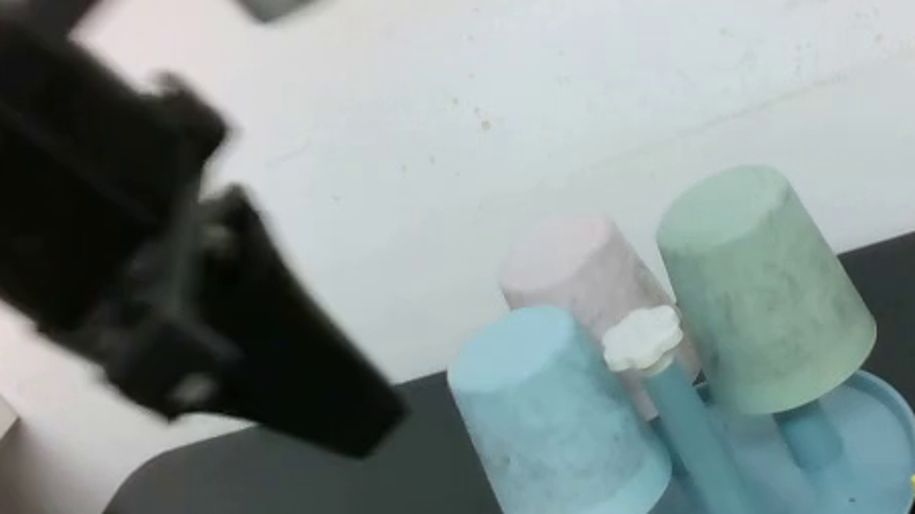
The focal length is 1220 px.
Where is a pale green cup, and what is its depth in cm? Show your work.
Location: (766, 288)
Opposite edges: (715, 177), (813, 401)
Apparent span = √((813 − 715)² + (401 − 177)²) = 244 px
True span ≈ 9.9 cm
Distance = focal length × true span / apparent span = 1220 × 9.9 / 244 = 49.5 cm
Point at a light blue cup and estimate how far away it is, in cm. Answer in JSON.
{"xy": [557, 436], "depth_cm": 46.1}
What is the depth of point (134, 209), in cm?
26.7
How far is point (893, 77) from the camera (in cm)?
61.3
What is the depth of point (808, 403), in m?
0.529
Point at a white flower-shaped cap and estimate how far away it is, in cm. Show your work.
Location: (642, 340)
Opposite edges: (611, 367), (676, 318)
Apparent span = √((676 − 611)² + (367 − 318)²) = 81 px
True span ≈ 2.9 cm
Distance = focal length × true span / apparent span = 1220 × 2.9 / 81 = 43.7 cm
